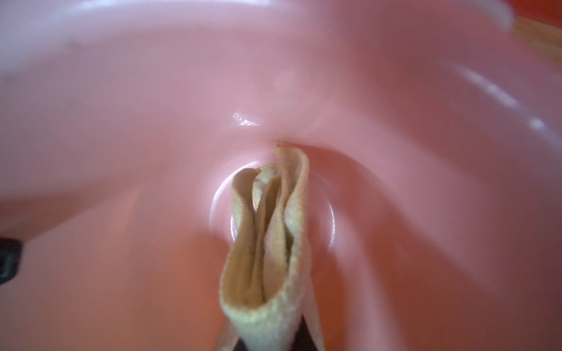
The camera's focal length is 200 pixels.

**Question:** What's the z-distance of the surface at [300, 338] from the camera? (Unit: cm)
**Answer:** Approx. 5.3 cm

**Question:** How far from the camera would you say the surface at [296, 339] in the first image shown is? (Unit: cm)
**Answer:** Approx. 5.2 cm

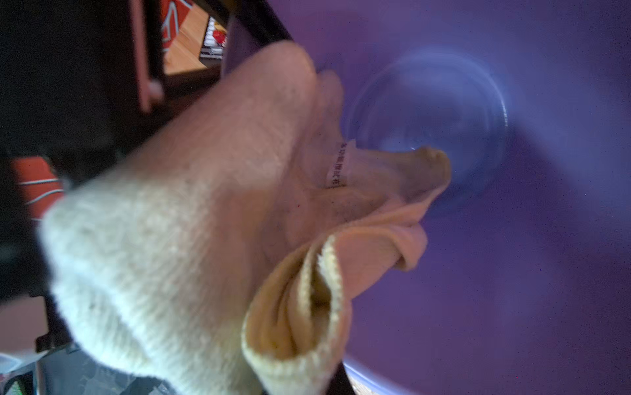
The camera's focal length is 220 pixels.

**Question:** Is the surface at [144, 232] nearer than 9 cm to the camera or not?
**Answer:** Yes

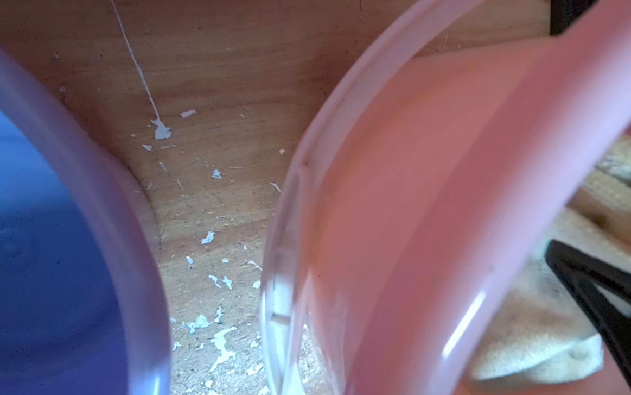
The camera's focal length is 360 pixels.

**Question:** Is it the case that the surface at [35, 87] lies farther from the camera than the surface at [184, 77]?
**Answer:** No

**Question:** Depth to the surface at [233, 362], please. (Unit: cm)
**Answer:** Approx. 29.4 cm

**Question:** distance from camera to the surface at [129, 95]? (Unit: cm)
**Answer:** Approx. 26.9 cm

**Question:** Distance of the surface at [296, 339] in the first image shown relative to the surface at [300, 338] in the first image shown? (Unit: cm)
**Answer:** Approx. 0.1 cm

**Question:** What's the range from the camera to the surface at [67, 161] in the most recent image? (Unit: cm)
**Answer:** Approx. 10.2 cm

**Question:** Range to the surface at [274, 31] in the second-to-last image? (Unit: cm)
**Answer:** Approx. 9.2 cm

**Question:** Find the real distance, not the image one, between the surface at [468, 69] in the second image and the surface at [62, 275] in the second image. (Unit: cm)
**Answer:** Approx. 20.7 cm

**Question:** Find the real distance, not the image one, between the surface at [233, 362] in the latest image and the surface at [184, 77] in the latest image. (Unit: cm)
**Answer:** Approx. 20.2 cm

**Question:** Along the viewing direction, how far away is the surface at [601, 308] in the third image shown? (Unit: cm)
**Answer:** Approx. 12.7 cm

